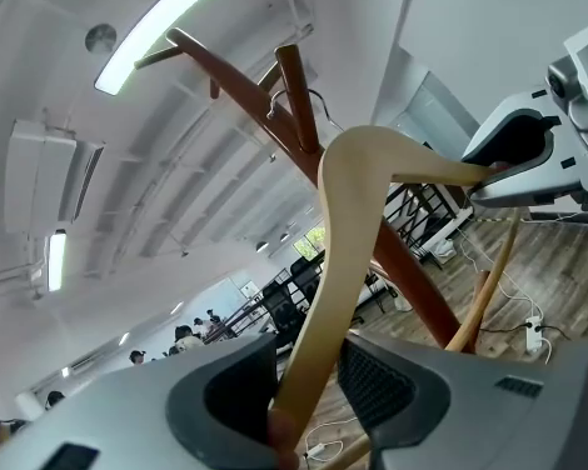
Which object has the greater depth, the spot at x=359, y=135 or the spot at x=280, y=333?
the spot at x=280, y=333
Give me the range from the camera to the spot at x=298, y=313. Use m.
2.59 metres
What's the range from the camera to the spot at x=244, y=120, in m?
2.95 metres
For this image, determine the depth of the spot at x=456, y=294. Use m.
1.35 metres
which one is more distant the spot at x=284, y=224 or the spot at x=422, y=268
the spot at x=284, y=224
